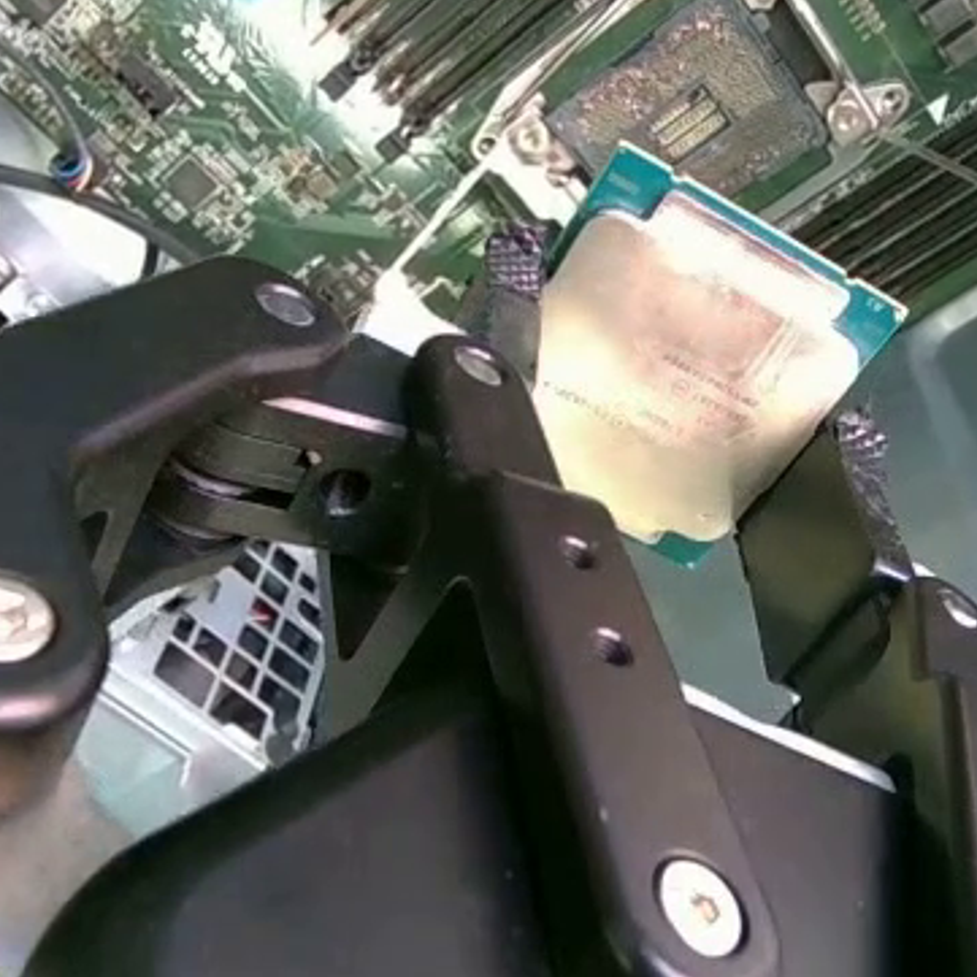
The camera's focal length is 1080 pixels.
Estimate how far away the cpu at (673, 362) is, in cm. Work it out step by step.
Physical span ≈ 4.2 cm
Endpoints: (545, 281), (801, 443)
Span in the image = √((801 − 545)² + (443 − 281)²) = 303 px
Depth = focal length × physical span / span in the image = 1080 × 4.2 / 303 = 15.0 cm
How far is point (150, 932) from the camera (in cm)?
5.2
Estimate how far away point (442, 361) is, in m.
0.110
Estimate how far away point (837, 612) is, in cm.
13.0
